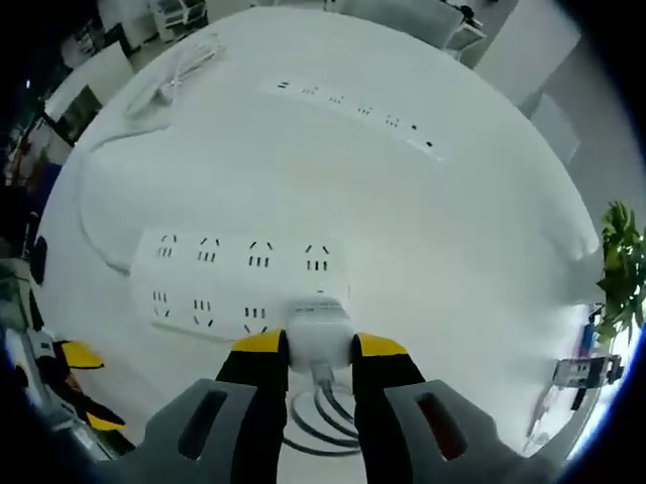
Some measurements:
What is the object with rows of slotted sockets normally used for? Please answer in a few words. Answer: Supplying electricity to several devices
How far from the camera would you say pixel (204, 269) is? Answer in m. Just the number. Answer: 0.159
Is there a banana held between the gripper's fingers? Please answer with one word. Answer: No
Tell me the distance from the camera to pixel (421, 269). Answer in m. Just the number. Answer: 0.196
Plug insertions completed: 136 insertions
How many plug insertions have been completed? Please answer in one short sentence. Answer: A total of 136 insertions have been completed.
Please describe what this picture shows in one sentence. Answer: A gripper with yellow-tipped fingers holds a white object with a dark cable over a white power strip on a white table, with another strip farther back and a green plant to the right.
Pixel (395, 253) is it farther from camera than pixel (287, 286)? Answer: Yes.
Where along the depth axis is the point located at (242, 276), counting from the camera? Answer in m. Just the number. Answer: 0.164
